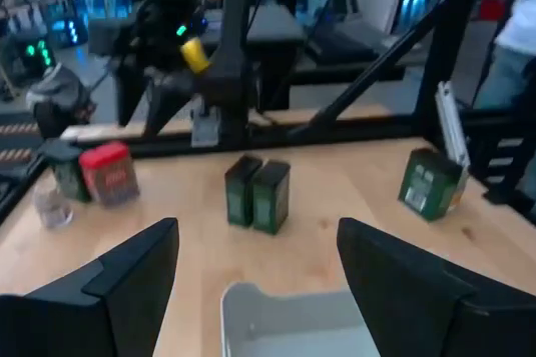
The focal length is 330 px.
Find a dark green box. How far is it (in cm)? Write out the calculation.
Location: (270, 182)
Endpoints: (269, 232), (272, 160)
Size in the image = √((272 - 269)² + (232 - 160)²) = 72 px
True size ≈ 9.2 cm
Distance = focal length · true size / size in the image = 330 · 9.2 / 72 = 42.2 cm
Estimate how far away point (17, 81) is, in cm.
377.9
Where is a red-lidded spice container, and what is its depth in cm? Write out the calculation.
Location: (105, 161)
Endpoints: (100, 146), (119, 204)
Size in the image = √((119 - 100)² + (204 - 146)²) = 61 px
True size ≈ 9.0 cm
Distance = focal length · true size / size in the image = 330 · 9.0 / 61 = 48.7 cm
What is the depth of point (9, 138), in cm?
273.0
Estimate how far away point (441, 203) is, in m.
0.41
